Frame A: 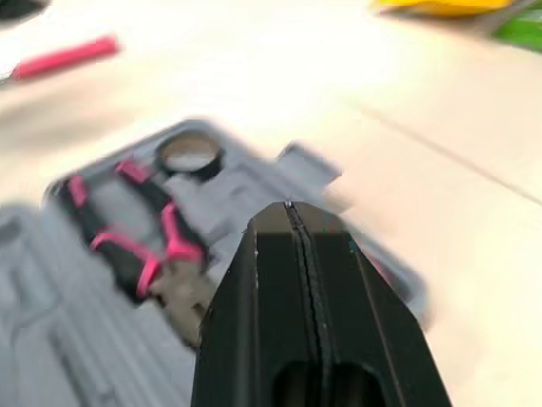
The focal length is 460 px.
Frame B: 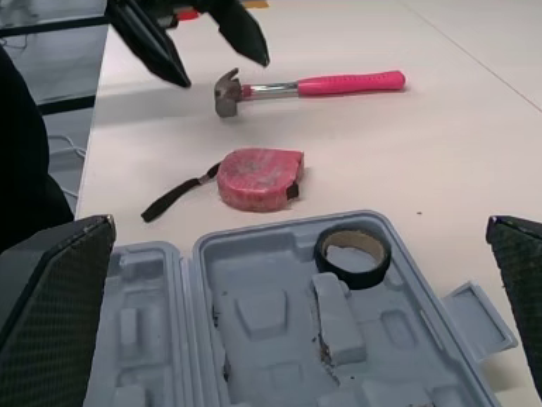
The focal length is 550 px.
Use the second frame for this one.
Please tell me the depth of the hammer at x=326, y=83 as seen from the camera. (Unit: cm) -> roughly 49.7 cm
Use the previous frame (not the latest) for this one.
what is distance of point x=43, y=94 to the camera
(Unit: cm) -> roughly 37.8 cm
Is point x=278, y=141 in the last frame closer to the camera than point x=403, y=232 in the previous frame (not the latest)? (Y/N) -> N
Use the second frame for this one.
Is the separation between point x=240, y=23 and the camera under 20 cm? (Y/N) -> N
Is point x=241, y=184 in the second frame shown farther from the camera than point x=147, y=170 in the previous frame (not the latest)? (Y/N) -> Y
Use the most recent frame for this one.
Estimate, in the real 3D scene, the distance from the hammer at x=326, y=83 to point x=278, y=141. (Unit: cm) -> roughly 9.4 cm
